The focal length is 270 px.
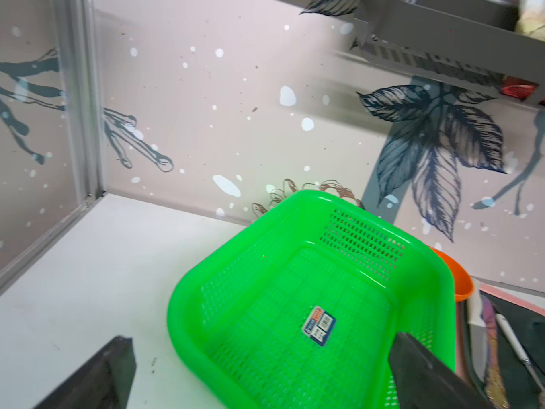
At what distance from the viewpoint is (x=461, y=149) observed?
1.719 ft

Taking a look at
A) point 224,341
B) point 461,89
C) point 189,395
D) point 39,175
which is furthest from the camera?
point 461,89

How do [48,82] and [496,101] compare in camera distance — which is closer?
[48,82]

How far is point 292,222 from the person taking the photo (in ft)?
1.522

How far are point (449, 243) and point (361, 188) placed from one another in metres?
0.246

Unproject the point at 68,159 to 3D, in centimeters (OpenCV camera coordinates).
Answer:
(-37.5, -7.7, 48.2)

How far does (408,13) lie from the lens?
0.274m

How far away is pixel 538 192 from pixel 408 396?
686 mm

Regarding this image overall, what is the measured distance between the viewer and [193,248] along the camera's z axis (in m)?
0.460

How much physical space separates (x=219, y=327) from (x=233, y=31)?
0.418 metres

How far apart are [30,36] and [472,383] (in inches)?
29.45

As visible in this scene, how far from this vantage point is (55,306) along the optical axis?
32.8 centimetres

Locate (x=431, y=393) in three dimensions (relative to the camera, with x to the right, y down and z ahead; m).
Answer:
(0.044, 0.049, 0.079)

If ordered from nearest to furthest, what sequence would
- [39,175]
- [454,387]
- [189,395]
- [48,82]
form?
[454,387] < [189,395] < [48,82] < [39,175]

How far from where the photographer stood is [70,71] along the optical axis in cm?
41.9

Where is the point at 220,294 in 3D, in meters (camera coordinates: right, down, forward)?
(-0.065, 0.105, 0.341)

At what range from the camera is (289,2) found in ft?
1.342

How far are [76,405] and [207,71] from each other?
1.569ft

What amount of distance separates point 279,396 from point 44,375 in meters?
0.245

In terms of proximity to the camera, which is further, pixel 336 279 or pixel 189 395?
pixel 336 279

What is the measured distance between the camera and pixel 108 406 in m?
0.082

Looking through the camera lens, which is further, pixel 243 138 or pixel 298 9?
pixel 243 138

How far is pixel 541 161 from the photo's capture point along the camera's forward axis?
1.745 ft
